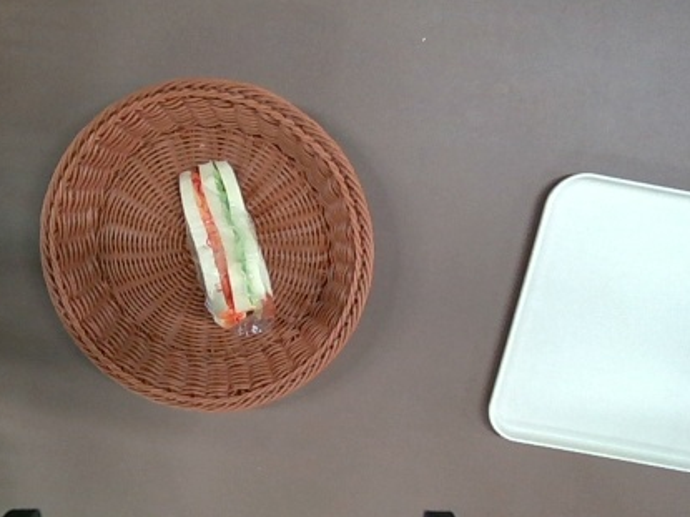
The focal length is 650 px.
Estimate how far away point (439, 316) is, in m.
0.625
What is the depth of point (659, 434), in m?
0.639
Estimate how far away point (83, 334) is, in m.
0.596
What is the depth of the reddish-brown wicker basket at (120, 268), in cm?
57.5
